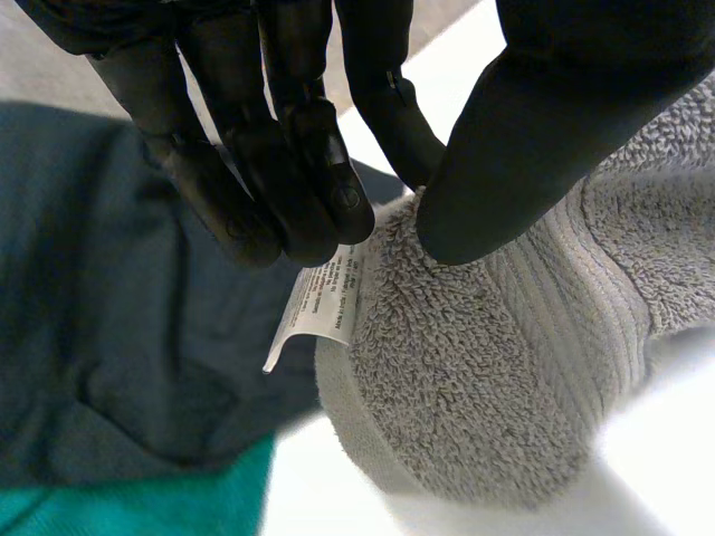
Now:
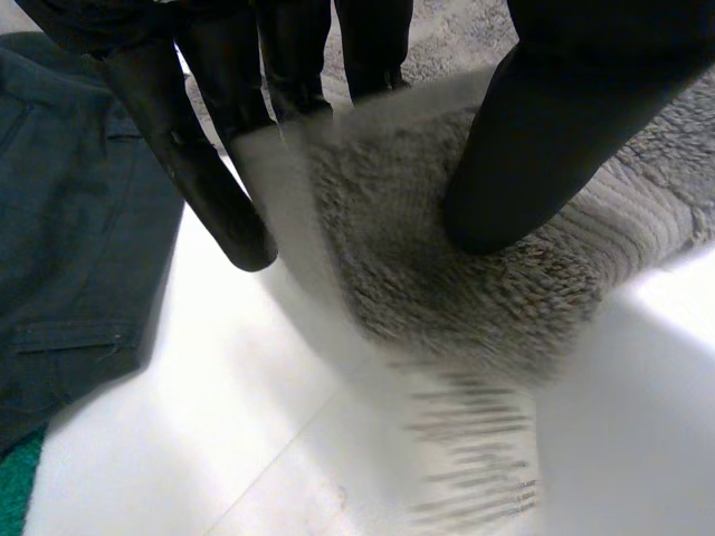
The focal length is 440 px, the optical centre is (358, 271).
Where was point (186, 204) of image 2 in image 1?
hidden
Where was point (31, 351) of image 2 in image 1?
[295, 368]
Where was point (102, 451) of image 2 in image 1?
[330, 452]
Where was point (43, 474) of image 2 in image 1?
[280, 462]
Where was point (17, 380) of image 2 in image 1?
[280, 387]
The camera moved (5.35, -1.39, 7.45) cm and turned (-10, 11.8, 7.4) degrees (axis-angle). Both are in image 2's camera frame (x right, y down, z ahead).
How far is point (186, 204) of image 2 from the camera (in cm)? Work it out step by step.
Match in image 1: hidden, so can't triangulate
Depth ≈ 24.5 cm
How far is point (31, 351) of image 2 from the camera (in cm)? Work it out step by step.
Match in image 1: (295, 368)
Lens distortion: small
Without the rotation = (295, 368) rotated by (10, -11.8, -7.4) degrees = (210, 306)
Shift in x = 210 - 31 = 179 px
Pixels from centre = 210 - 358 = -148 px
Depth = (focal length * move right - pixels from centre * move ahead) / shift = (440 * 5.35 - (-148) * 7.45) / 179 = (2354 - (-1102.6)) / 179 = 3456.6 / 179 = 19.3 cm
